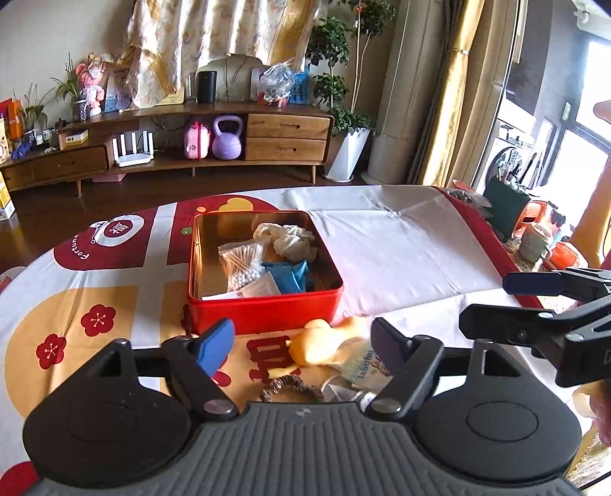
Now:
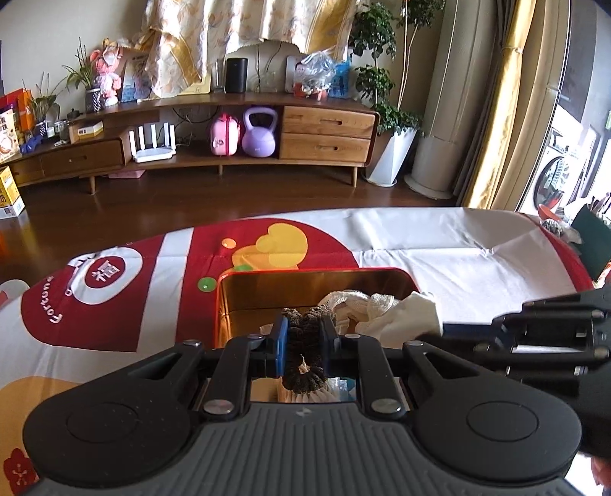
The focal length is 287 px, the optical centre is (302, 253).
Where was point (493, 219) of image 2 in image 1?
[405, 192]
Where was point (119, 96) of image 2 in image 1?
[102, 106]
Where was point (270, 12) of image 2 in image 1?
[237, 28]
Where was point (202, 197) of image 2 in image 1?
[178, 196]
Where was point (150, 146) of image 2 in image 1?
[130, 152]
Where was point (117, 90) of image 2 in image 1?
[100, 101]
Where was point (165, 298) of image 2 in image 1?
[160, 239]
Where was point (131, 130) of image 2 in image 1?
[113, 137]
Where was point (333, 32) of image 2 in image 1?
[293, 45]
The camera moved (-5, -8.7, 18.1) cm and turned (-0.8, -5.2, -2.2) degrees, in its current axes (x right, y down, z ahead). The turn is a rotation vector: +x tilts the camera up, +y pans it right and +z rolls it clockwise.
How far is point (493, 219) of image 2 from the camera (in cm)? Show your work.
Match in image 1: (405, 192)
Lens distortion: too large to triangulate
Depth by eye ≈ 46.9 cm
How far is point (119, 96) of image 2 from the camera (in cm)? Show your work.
Match in image 1: (102, 106)
Lens distortion: too large to triangulate
Depth by eye ≈ 121.6 cm
